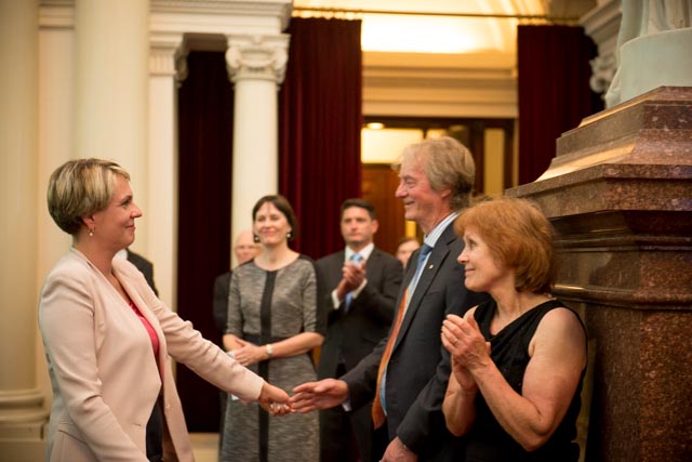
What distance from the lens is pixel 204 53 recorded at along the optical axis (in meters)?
7.98

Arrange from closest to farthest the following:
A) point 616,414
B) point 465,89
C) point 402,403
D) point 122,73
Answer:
point 616,414 → point 402,403 → point 122,73 → point 465,89

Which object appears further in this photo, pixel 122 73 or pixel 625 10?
pixel 122 73

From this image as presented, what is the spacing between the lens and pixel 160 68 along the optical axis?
6.95 metres

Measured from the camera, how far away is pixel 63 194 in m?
2.57

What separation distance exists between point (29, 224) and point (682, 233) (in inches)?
218

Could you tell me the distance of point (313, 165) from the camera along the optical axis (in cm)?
788

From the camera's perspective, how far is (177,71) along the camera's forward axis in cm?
730

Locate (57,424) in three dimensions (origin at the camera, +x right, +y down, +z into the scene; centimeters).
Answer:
(-84, 56, 245)

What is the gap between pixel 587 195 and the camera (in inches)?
81.3

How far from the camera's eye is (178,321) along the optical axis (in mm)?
3066

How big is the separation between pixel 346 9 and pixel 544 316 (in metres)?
6.92

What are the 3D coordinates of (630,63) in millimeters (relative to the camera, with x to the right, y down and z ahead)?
(840, -494, 2480)

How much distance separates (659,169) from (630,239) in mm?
175

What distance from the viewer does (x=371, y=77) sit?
957cm

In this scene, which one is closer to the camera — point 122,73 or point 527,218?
point 527,218

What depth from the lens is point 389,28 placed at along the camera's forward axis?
31.9ft

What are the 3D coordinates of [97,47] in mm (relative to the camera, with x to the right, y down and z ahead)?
(-1864, -1380, 6320)

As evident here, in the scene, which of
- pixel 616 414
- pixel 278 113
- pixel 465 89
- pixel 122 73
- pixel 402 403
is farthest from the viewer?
pixel 465 89

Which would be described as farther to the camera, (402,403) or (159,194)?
(159,194)

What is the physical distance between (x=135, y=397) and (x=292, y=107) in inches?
222

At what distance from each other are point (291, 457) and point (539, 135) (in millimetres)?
5112

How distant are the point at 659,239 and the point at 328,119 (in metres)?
6.11
